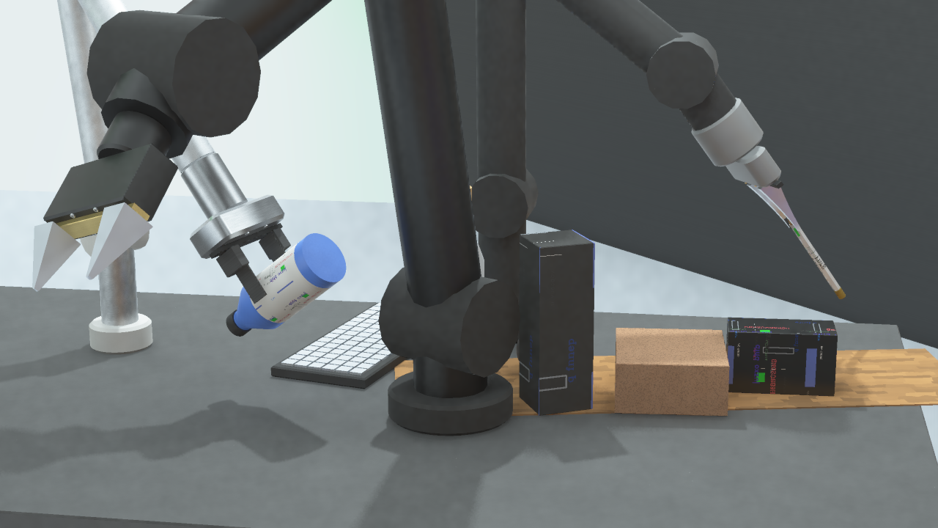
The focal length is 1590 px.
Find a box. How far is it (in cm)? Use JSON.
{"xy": [671, 372], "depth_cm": 181.3}
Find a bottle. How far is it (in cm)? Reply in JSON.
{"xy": [290, 284], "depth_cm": 179.7}
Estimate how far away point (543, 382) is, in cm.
181.7
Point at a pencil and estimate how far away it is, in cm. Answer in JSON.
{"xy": [818, 262], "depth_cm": 203.7}
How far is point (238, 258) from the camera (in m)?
1.809
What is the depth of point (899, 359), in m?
2.013
